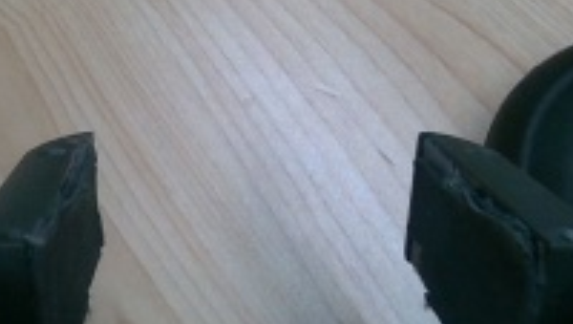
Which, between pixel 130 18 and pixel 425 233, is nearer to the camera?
pixel 425 233

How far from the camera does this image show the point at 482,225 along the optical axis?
0.270ft

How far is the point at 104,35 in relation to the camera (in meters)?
0.192

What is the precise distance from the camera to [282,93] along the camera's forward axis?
18.0cm

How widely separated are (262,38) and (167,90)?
0.107 ft

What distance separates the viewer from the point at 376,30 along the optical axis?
18.8cm

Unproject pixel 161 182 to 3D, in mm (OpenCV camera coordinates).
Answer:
(-35, 6, 169)

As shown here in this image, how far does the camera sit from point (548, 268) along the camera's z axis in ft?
0.238

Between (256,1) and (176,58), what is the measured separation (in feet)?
0.104

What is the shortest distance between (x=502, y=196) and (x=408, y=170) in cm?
8.6

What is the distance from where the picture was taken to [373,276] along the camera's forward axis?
15.6 cm

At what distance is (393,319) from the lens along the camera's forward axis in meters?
0.151

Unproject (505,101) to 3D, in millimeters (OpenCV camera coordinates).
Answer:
(52, -15, 159)

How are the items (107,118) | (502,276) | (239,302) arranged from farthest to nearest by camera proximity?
1. (107,118)
2. (239,302)
3. (502,276)

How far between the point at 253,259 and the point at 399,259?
0.036 meters

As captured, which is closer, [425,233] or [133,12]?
[425,233]

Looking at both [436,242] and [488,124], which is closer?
[436,242]

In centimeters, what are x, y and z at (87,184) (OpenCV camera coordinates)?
(-2.7, 0.3, 8.2)

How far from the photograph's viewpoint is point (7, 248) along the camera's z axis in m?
0.063

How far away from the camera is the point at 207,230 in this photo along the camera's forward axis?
0.163 meters

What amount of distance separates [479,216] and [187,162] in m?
0.103

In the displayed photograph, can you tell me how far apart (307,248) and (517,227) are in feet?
0.284

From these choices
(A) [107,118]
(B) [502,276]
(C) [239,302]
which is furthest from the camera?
(A) [107,118]
